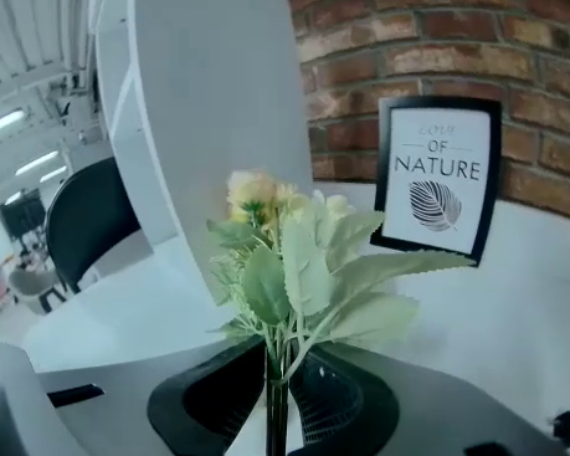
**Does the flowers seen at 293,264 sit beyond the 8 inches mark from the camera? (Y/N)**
N

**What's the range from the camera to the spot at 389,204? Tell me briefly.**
That's 9.5 inches.

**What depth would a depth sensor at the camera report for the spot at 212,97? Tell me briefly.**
6.1 inches, roughly.

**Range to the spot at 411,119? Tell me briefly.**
7.8 inches.

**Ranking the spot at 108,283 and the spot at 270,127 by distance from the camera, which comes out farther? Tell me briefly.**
The more distant is the spot at 108,283.

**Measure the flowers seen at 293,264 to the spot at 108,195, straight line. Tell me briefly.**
Around 17.9 inches.

